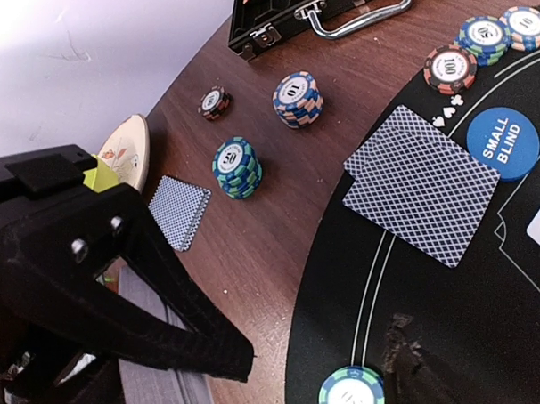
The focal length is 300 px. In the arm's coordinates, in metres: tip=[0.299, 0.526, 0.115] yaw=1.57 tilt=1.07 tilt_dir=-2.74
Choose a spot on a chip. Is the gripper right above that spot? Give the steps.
Chip: at (449, 68)
Going straight down, the gripper lands at: (263, 349)
Gap right in the picture ≈ 0.106 m
Gap up in the picture ≈ 0.156 m
Picture right, in the arm's axes = (cos(yaw), sin(yaw)) = (cos(1.57), sin(1.57)) = (0.001, 1.000)
Picture up, in the arm's axes = (-sin(yaw), cos(yaw)) = (-1.000, 0.001)
Move = gap right × picture right + gap up × picture up = 0.106 × (0.001, 1.000) + 0.156 × (-1.000, 0.001) = (-0.156, 0.106) m
Goal = tip + move = (0.299, 0.526) + (-0.156, 0.106) = (0.143, 0.632) m
Length of the move = √((-0.156)² + 0.106²) = 0.189 m
Lined up (within 0.02 m)? 0.189 ≥ 0.02, so no
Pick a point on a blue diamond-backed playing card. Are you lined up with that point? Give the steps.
Blue diamond-backed playing card: at (428, 194)
Going straight down, the gripper lands at: (263, 349)
Gap right in the picture ≈ 0.059 m
Gap up in the picture ≈ 0.078 m
Picture right, in the arm's axes = (cos(yaw), sin(yaw)) = (cos(1.57), sin(1.57)) = (0.001, 1.000)
Picture up, in the arm's axes = (-sin(yaw), cos(yaw)) = (-1.000, 0.001)
Move = gap right × picture right + gap up × picture up = 0.059 × (0.001, 1.000) + 0.078 × (-1.000, 0.001) = (-0.078, 0.059) m
Goal = tip + move = (0.299, 0.526) + (-0.078, 0.059) = (0.221, 0.585) m
Length of the move = √((-0.078)² + 0.059²) = 0.098 m
Lined up (within 0.02 m)? 0.098 ≥ 0.02, so no
